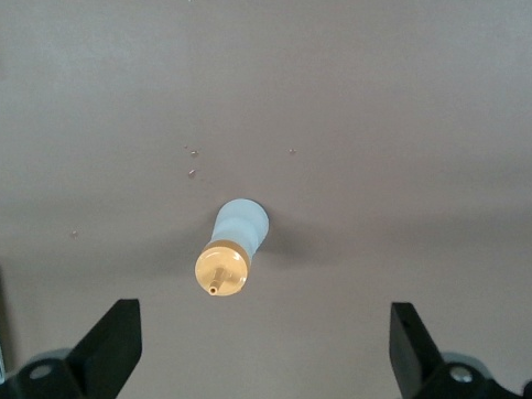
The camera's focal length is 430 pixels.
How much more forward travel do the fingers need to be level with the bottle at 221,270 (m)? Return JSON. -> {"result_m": 0.251}
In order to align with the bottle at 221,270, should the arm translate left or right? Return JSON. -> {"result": "left"}
